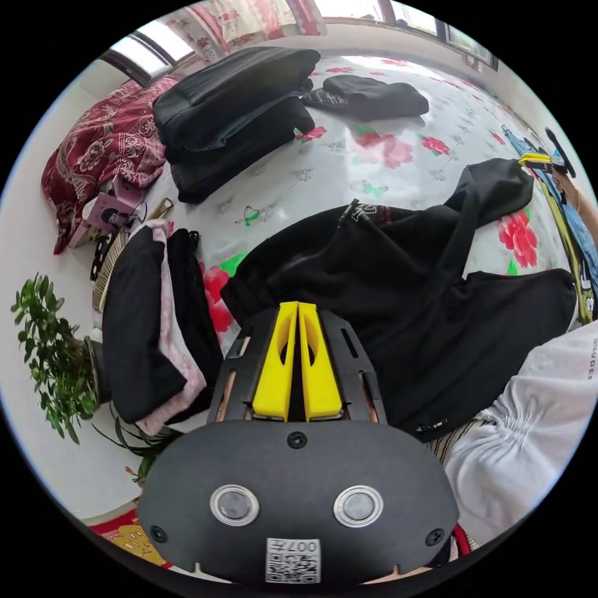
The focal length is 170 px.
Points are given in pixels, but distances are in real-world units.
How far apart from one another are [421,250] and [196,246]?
0.41 m

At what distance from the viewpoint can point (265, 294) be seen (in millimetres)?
255

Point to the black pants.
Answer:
[436,299]

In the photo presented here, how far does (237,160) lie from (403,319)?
17.59 inches

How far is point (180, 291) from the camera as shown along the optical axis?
0.824 feet

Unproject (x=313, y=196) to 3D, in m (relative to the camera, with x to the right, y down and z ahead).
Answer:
(0.021, -0.190, 0.277)

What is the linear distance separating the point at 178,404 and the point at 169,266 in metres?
0.22

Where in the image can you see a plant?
(50, 349)

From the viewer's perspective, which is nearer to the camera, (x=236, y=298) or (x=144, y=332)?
(x=144, y=332)

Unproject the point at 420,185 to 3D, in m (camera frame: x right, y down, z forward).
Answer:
(0.220, -0.217, 0.232)

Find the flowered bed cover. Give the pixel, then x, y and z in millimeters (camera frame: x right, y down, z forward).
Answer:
[349,174], at (88, -238, 265)

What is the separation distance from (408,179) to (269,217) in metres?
0.27

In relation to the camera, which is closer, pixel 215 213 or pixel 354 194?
pixel 354 194

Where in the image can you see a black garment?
[374, 93]

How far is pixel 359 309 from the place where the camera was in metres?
0.23

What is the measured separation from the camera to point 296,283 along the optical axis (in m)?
0.24

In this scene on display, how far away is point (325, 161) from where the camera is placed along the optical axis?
0.28 metres

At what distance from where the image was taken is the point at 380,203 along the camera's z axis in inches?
9.81

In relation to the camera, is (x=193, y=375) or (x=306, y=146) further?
(x=306, y=146)

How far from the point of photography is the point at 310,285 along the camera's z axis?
0.785 feet

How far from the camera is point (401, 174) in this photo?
0.795 ft
